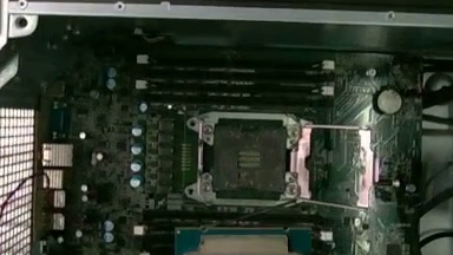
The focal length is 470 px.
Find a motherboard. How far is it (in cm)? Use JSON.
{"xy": [174, 135], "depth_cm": 38.4}
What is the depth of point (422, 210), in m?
0.357
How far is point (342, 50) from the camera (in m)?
0.388
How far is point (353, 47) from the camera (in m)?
0.371
